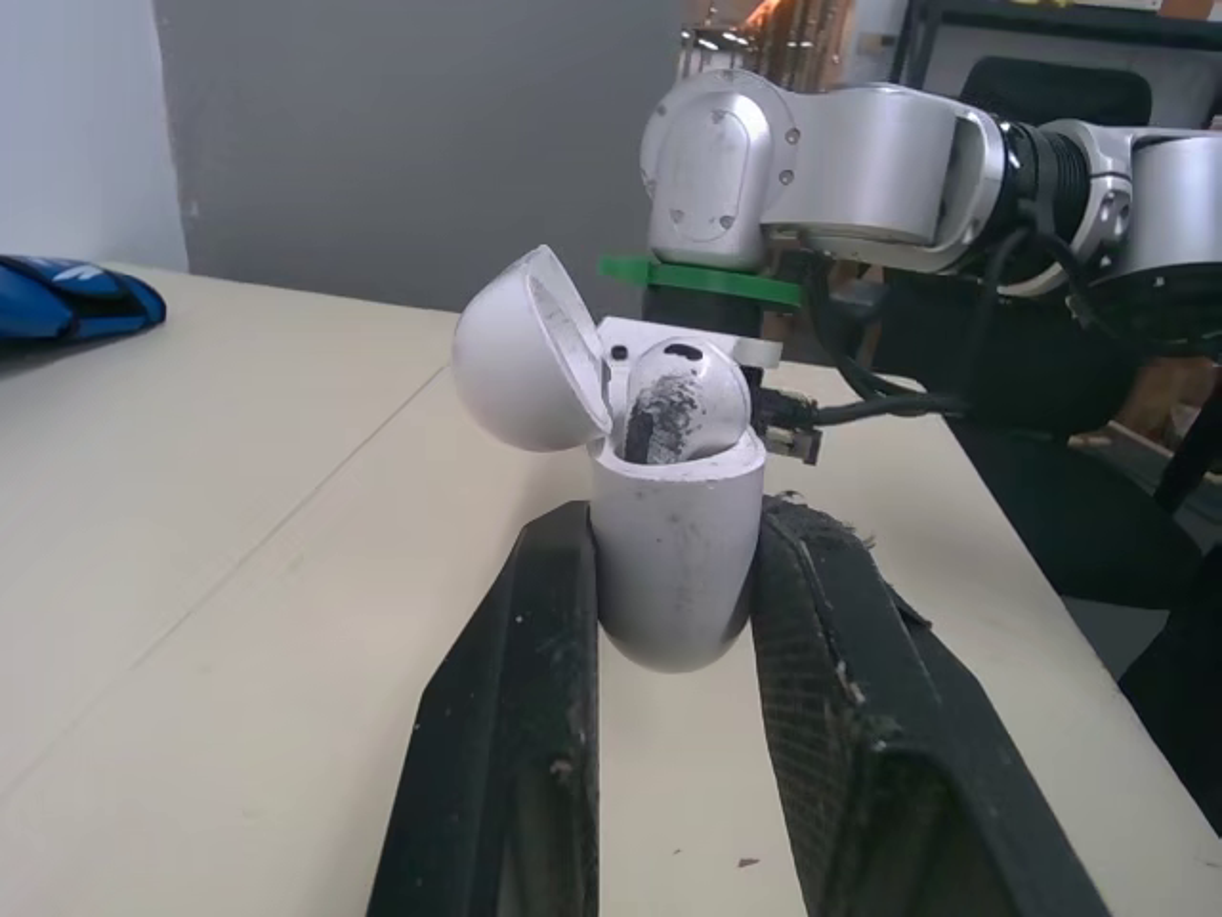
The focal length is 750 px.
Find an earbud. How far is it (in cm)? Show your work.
Position in the image: (690, 396)
Opposite edges: (629, 401), (749, 401)
Size in pixels = 749 − 629 = 120 px
Actual size ≈ 1.3 cm
Distance from the camera = focal length × actual size ÷ size in pixels = 750 × 1.3 ÷ 120 = 8.1 cm
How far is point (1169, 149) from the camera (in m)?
0.26
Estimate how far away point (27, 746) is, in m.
0.22
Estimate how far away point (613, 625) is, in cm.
8.5
